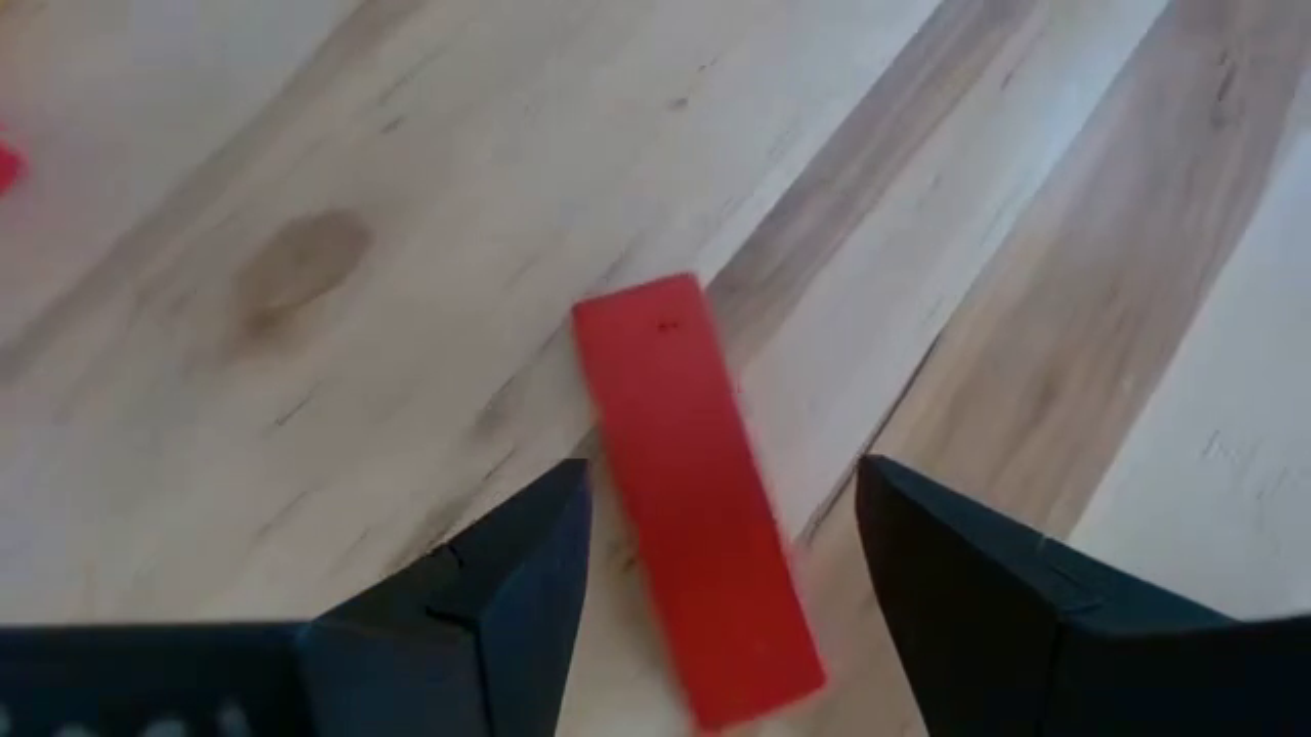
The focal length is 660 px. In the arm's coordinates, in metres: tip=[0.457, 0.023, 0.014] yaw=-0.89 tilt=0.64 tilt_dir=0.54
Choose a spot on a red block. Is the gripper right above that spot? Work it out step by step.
Red block: at (687, 498)
Spot straight below the gripper: (723, 487)
Gap right in the image ~ -0.006 m
Gap up in the image ~ -0.001 m
Image right, in the arm's axes = (cos(yaw), sin(yaw)) = (cos(-0.89), sin(-0.89)) = (0.629, -0.777)
Image up, in the arm's axes = (-sin(yaw), cos(yaw)) = (0.777, 0.629)
Move = gap right * image right + gap up * image up = -0.006 * (0.629, -0.777) + (-0.001) * (0.777, 0.629) = (-0.005, 0.004) m
Target = tip + move = (0.457, 0.023) + (-0.005, 0.004) = (0.452, 0.027) m
Length of the move = sqrt((-0.005)**2 + 0.004**2) = 0.006 m
Lined up (within 0.02 m)? 0.006 < 0.02, so yes
